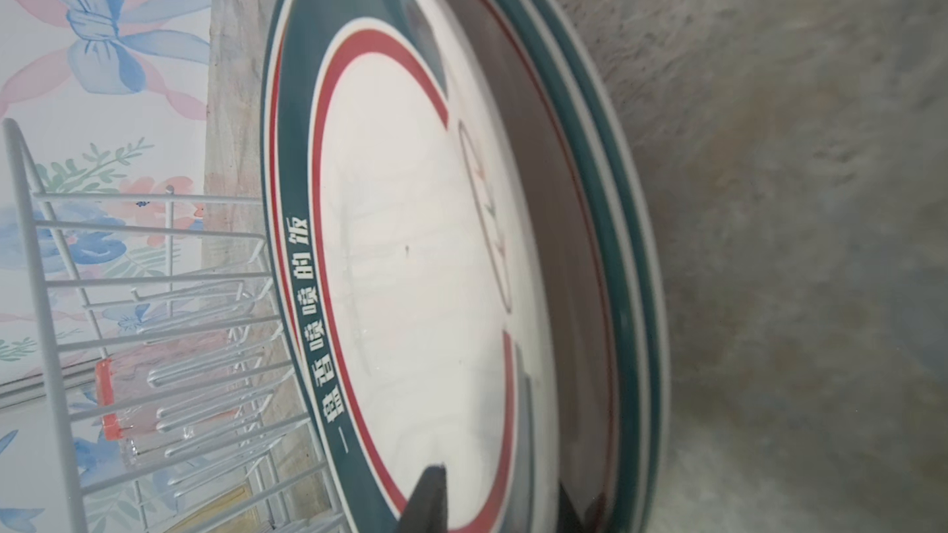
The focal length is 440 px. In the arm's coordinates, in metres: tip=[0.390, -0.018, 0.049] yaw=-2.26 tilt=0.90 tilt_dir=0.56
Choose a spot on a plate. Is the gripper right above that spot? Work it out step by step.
Plate: pixel (405, 259)
Where the gripper would land: (588, 423)
Gap right in the image: about -0.064 m
Gap up in the image: about 0.032 m
Image right, in the arm's axes = (cos(yaw), sin(yaw)) = (cos(-2.26), sin(-2.26)) = (-0.636, -0.772)
Image up, in the arm's axes = (-sin(yaw), cos(yaw)) = (0.772, -0.636)
Move = gap right * image right + gap up * image up = -0.064 * (-0.636, -0.772) + 0.032 * (0.772, -0.636) = (0.065, 0.029) m
New position = tip + move = (0.390, -0.018) + (0.065, 0.029) = (0.455, 0.011) m
Length of the move = sqrt(0.065^2 + 0.029^2) = 0.071 m
Lined up (within 0.02 m)? 0.071 >= 0.02, so no
